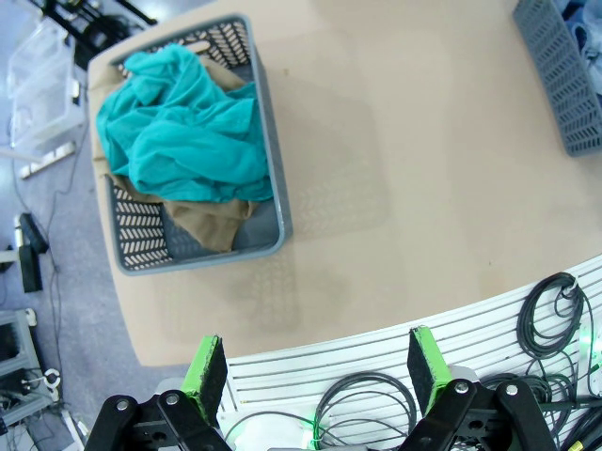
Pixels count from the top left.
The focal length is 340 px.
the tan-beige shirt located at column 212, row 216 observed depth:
455 millimetres
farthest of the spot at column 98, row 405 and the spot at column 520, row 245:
the spot at column 98, row 405
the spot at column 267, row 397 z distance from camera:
647 millimetres
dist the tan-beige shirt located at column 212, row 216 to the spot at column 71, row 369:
1828 millimetres
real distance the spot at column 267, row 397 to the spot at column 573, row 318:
682 millimetres
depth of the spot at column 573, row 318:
551 millimetres
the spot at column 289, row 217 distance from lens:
462 millimetres
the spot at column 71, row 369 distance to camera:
1546 millimetres
